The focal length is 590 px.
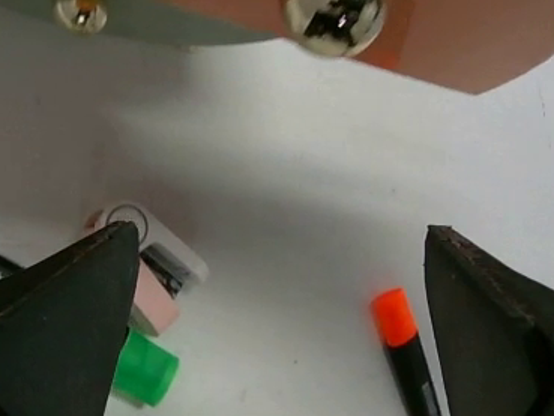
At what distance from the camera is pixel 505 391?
3.52 inches

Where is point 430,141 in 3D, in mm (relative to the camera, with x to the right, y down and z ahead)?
(125, -54, 475)

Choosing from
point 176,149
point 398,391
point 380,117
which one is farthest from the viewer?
point 380,117

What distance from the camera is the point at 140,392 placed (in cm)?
28.8

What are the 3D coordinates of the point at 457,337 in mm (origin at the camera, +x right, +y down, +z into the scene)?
(35, 25, 116)

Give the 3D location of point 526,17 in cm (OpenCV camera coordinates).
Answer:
(6.5, -4.9, 14.7)

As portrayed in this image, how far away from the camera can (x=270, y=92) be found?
377 mm

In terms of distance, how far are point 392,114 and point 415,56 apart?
0.938 feet

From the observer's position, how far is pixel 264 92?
1.228 feet

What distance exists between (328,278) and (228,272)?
77mm

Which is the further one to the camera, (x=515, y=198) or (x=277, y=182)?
(x=515, y=198)

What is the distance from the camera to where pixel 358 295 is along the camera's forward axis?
1.318 ft

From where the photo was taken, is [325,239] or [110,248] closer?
[110,248]

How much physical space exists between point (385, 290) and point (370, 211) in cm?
5.7

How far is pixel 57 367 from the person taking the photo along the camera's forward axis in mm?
105

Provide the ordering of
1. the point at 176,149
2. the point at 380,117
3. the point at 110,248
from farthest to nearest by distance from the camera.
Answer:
the point at 380,117, the point at 176,149, the point at 110,248

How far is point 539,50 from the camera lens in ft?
0.552

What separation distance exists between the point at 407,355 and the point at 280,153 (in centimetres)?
16.3

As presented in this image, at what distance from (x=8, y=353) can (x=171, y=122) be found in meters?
0.253

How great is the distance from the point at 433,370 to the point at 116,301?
1.156ft

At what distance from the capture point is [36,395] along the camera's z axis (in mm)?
97

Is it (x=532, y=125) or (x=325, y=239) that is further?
(x=532, y=125)

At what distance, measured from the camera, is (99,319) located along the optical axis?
0.125 m
